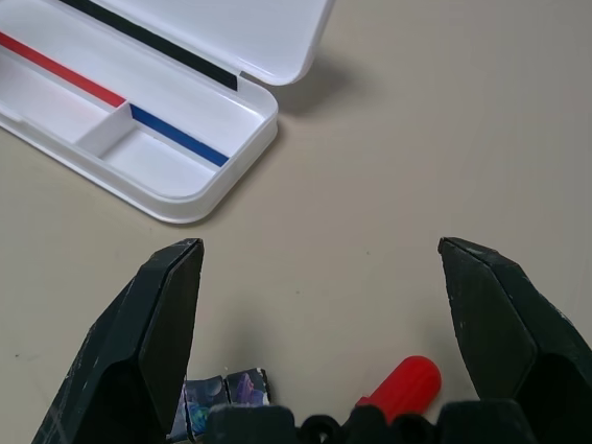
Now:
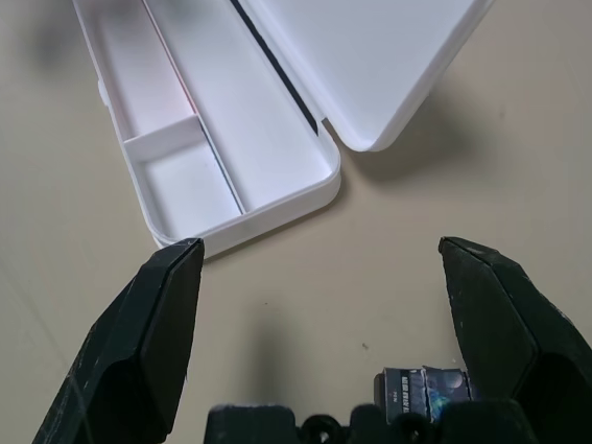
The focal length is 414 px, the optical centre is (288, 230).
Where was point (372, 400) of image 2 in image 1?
hidden
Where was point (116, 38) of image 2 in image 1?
out of view
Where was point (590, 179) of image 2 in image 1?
[332, 176]
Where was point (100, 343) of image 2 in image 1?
on the gripper
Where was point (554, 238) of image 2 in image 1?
[306, 232]
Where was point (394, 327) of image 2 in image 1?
hidden
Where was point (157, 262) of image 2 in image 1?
on the gripper
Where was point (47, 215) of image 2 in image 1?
out of view
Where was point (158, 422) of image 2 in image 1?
on the gripper
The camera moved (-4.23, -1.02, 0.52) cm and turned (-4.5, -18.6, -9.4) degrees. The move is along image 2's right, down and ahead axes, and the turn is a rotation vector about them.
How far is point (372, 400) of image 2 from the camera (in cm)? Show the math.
Match in image 1: hidden, so can't triangulate
Depth by eye ≈ 14.5 cm
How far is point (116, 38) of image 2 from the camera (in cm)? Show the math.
Match in image 1: out of view, so can't triangulate
Depth by eye ≈ 23.9 cm
